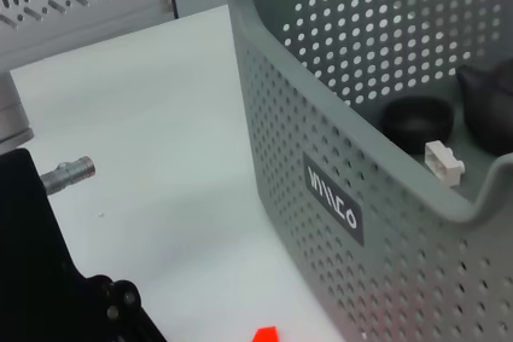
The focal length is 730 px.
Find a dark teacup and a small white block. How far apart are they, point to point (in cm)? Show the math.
Dark teacup: at (413, 119), depth ≈ 51.5 cm
Small white block: at (443, 162), depth ≈ 47.6 cm
Gap in the image plane ≈ 3.1 cm
Depth gap = 51.5 - 47.6 = 3.9 cm
Total distance = sqrt(gap in the image plane^2 + depth gap^2) = sqrt(3.1^2 + 3.9^2) = 5.0 cm
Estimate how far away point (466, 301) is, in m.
0.252
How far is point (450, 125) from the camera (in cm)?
50.7
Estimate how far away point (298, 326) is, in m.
0.409
